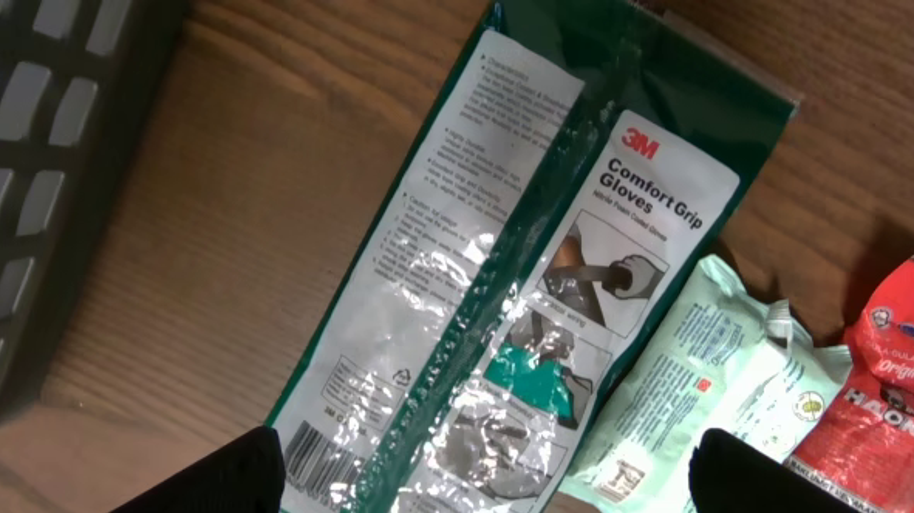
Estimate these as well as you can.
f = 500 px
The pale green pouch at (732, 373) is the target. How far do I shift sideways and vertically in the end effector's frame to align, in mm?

right by 107 / down by 58

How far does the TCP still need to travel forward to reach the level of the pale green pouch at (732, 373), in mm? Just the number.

103

